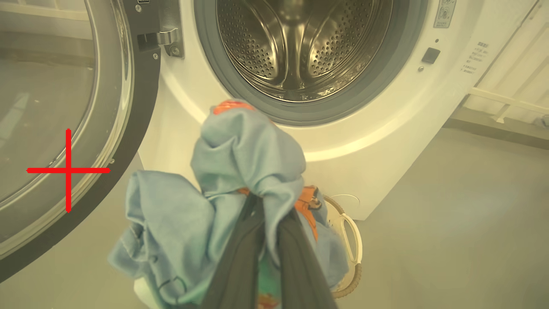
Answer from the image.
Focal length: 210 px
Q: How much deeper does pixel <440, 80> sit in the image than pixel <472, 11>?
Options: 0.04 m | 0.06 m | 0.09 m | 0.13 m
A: 0.06 m
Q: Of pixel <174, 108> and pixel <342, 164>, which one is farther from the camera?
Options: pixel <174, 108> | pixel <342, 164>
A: pixel <342, 164>
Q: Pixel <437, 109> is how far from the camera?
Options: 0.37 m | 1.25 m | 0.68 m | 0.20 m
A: 0.37 m
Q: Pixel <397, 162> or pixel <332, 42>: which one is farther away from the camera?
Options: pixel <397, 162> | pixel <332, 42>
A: pixel <332, 42>
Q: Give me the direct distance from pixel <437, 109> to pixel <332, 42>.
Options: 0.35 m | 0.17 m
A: 0.35 m
